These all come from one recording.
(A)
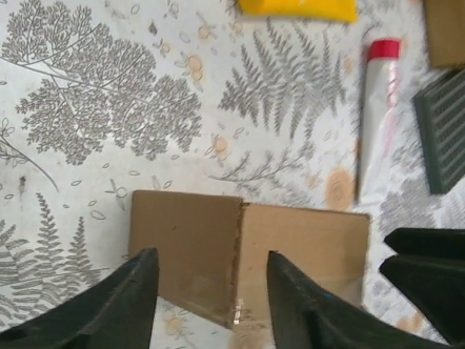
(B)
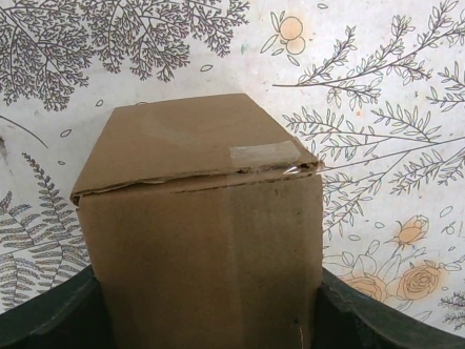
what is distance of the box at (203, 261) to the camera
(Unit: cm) Looking through the camera, the box at (203, 261) is about 10.8 cm away.
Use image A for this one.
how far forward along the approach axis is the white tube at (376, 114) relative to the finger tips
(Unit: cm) The forward distance from the fingertips along the tool axis to the white tube at (376, 114) is 24.9 cm.
